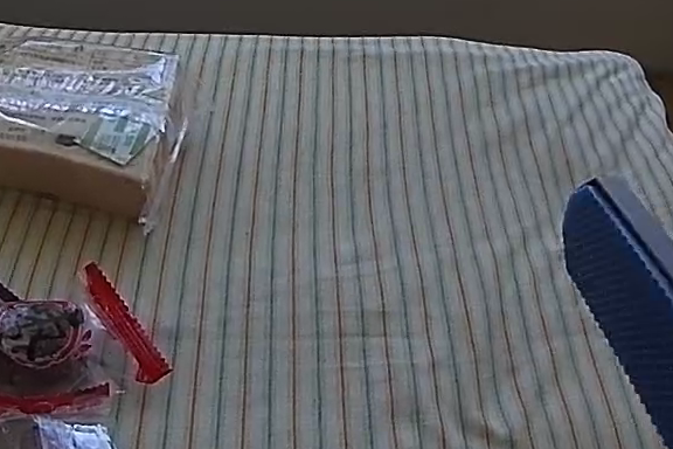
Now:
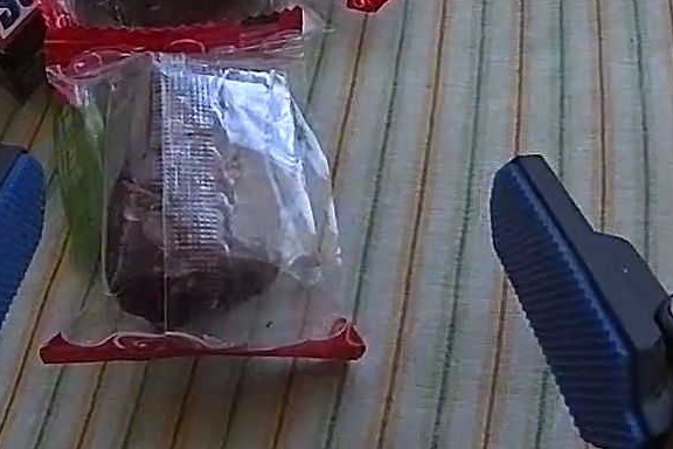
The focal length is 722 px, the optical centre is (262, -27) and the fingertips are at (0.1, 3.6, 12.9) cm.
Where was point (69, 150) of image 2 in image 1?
out of view
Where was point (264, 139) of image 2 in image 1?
out of view
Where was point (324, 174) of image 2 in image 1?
out of view
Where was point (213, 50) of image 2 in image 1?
[58, 409]
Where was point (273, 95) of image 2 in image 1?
[100, 438]
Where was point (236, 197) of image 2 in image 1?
out of view
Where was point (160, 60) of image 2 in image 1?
[35, 419]
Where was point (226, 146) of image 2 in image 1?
out of view
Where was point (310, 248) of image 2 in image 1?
out of view
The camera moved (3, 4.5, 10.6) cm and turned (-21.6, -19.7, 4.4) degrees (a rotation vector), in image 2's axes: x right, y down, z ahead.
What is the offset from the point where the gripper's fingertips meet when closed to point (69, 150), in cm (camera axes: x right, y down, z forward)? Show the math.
Same point in image 1: out of view, so can't triangulate
Depth ≈ 15.2 cm
Right of the camera ≈ -4.3 cm
Down from the camera ≈ 3.9 cm
From the fingertips = (right, down, depth) − fingertips = (-4.3, 3.9, 15.2) − (0.1, 3.6, 12.9) = (-4.4, 0.3, 2.3) cm
Between the fingers? no
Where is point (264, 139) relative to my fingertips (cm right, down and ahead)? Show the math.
Same point in image 1: out of view, so can't triangulate
Depth ≈ 12.4 cm
Right of the camera = (x − centre x) × depth ÷ focal length = (264 − 262) × 12.4 ÷ 722 = 0.0 cm
Down from the camera = (y − centre y) × depth ÷ focal length = (139 − (-27)) × 12.4 ÷ 722 = 2.9 cm
From the fingertips = (right, down, depth) − fingertips = (0.0, 2.9, 12.4) − (0.1, 3.6, 12.9) = (-0.1, -0.7, -0.5) cm
Between the fingers? yes
